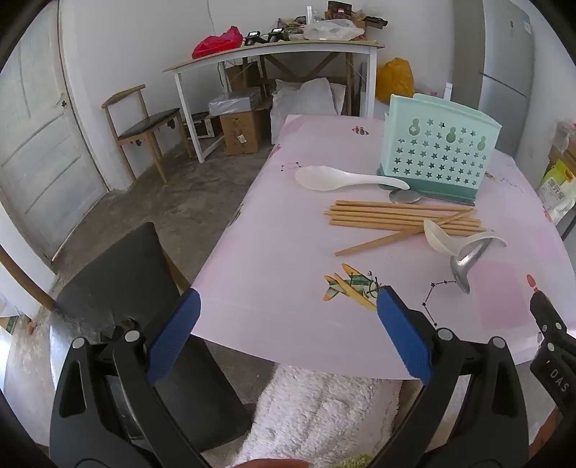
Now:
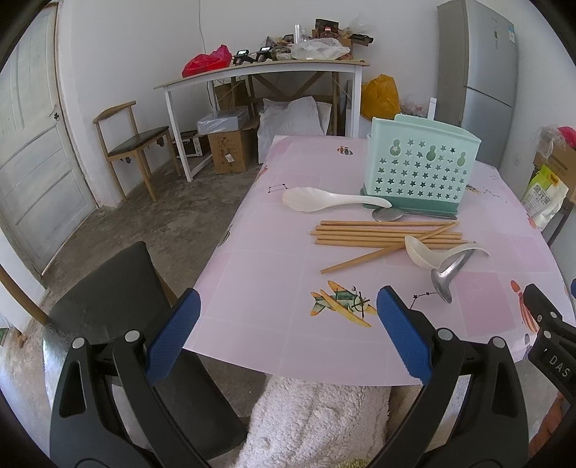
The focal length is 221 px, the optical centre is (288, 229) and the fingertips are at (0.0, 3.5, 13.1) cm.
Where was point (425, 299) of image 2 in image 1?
[443, 288]
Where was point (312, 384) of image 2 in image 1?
[322, 374]
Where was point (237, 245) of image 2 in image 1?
[247, 225]
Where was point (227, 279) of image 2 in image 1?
[236, 260]
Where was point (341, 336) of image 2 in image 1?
[354, 324]
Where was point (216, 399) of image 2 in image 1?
[220, 386]
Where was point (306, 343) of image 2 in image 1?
[318, 331]
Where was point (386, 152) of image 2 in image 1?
[404, 132]
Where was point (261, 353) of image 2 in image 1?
[269, 340]
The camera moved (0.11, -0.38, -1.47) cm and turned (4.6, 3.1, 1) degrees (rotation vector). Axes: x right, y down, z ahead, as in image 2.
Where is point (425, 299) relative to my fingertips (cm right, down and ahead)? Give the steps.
Same point in image 1: (443, 288)
Lens distortion: too large to triangulate
Depth by eye ~ 20.2 cm
Right of the camera ~ 15.2 cm
Down from the camera ~ 7.8 cm
Offset = (right, down, depth) - fingertips = (15.2, 7.8, 20.2) - (0.0, 3.5, 13.1) = (15.2, 4.3, 7.1) cm
Would the fingertips close on that exact spot? no
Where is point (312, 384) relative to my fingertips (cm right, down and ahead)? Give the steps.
Same point in image 1: (322, 374)
Lens distortion: too large to triangulate
Depth by eye ~ 17.4 cm
Right of the camera ~ 2.3 cm
Down from the camera ~ 14.9 cm
Offset = (right, down, depth) - fingertips = (2.3, 14.9, 17.4) - (0.0, 3.5, 13.1) = (2.3, 11.4, 4.3) cm
Would the fingertips close on that exact spot? no
